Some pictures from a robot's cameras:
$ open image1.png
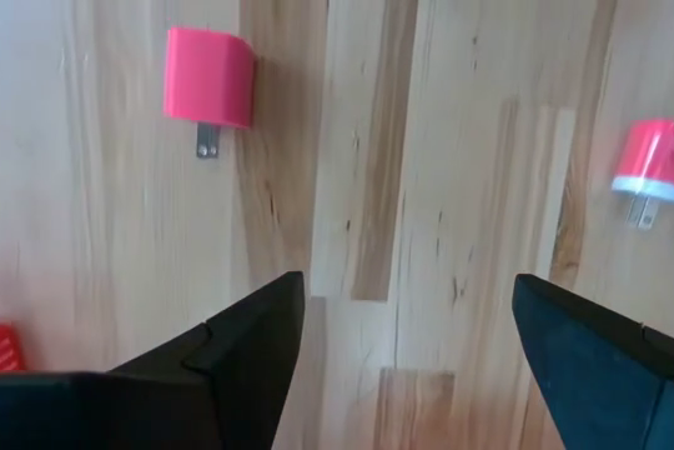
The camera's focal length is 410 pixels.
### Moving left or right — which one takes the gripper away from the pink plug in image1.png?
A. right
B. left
A.

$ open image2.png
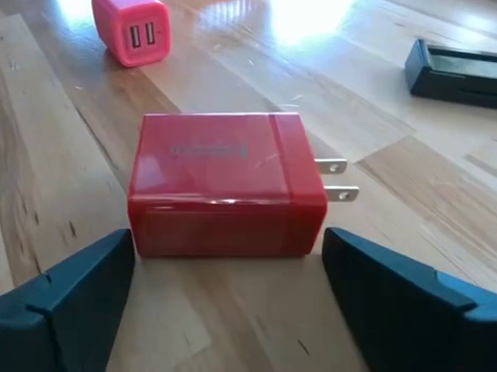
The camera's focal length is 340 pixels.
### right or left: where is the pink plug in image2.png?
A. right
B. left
B.

